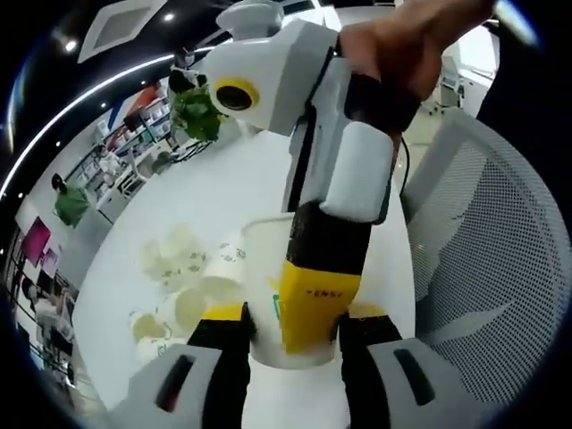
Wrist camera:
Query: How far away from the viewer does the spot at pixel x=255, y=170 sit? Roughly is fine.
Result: 48 centimetres
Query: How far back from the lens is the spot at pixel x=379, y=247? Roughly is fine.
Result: 24 centimetres
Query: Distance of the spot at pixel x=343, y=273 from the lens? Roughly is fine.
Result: 7 centimetres
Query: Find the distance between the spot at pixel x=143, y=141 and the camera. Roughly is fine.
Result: 288 centimetres
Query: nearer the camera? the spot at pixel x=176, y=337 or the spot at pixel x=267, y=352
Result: the spot at pixel x=267, y=352
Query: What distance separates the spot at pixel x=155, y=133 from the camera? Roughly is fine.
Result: 298 centimetres
